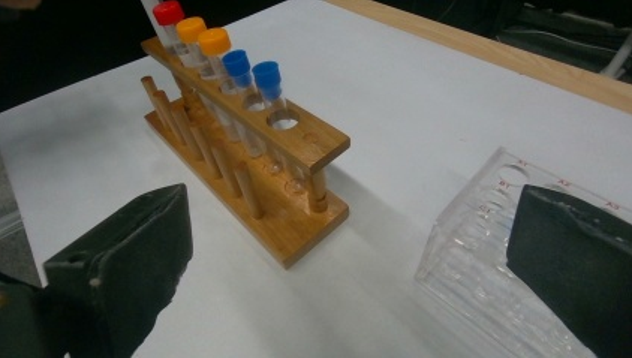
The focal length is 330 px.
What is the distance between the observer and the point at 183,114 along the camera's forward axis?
259 millimetres

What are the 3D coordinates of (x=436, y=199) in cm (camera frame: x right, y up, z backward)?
(10.1, -1.7, -27.2)

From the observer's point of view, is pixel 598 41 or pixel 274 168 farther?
pixel 598 41

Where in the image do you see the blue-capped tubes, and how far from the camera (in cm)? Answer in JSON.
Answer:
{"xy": [268, 78], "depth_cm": 19.3}

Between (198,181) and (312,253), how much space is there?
13.1 cm

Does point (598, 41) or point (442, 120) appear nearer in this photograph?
point (442, 120)

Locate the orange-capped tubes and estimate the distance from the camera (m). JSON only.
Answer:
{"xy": [201, 35], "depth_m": 0.222}

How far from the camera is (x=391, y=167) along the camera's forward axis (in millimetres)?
299

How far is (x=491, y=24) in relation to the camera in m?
1.46

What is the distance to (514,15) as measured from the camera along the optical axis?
164.5cm

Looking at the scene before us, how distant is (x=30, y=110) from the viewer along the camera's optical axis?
398 mm

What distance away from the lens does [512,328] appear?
0.20 meters

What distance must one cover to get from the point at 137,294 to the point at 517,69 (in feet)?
1.64

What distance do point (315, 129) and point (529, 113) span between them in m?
0.26

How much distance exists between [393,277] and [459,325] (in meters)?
0.05

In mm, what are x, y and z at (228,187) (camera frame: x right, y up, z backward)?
(-70, -7, -259)

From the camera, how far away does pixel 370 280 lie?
0.23 metres

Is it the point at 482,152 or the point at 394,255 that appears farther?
the point at 482,152

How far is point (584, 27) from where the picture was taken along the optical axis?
1.64 meters
